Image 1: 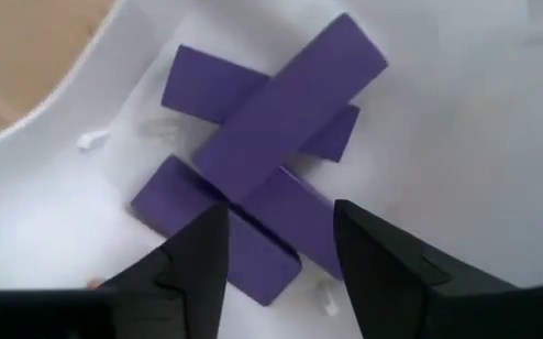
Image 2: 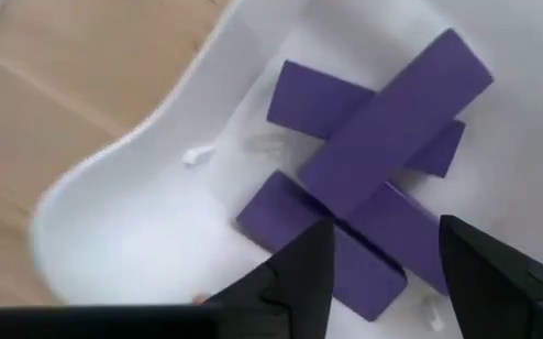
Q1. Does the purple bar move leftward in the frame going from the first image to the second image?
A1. No

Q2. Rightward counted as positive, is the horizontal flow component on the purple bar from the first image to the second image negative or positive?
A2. Positive

